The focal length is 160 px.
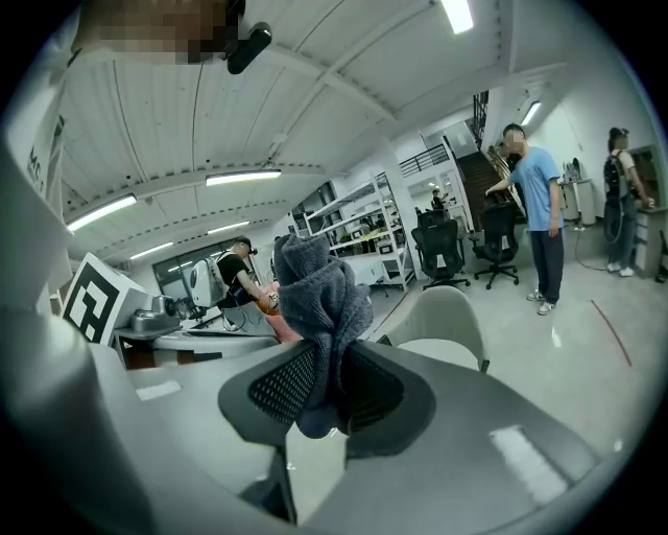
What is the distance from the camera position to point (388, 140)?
2253 millimetres

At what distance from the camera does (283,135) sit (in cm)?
163.3

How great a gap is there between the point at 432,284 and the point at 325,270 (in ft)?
7.919

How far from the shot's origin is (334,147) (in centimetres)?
272.2

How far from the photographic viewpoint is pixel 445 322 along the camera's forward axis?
24.93 inches

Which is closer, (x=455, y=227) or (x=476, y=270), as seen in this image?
(x=455, y=227)

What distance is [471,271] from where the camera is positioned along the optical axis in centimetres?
194.9

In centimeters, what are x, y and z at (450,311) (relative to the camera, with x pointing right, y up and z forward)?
(54.6, -22.4, 60.8)

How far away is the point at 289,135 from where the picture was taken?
6.442 feet

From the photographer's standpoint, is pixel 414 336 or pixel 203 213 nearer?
pixel 414 336

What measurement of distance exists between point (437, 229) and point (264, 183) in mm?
3371

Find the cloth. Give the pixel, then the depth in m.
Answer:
(318, 304), 0.098 m

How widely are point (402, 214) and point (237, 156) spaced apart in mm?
2837

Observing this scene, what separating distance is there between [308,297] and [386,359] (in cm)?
5.8

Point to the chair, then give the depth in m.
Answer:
(444, 323), 0.638 m

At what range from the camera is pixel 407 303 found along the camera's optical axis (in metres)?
2.049

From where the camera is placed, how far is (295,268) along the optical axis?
10.0cm

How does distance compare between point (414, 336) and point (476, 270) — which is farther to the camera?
point (476, 270)

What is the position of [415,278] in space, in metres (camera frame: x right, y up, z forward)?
(1.550, -0.282, 2.685)
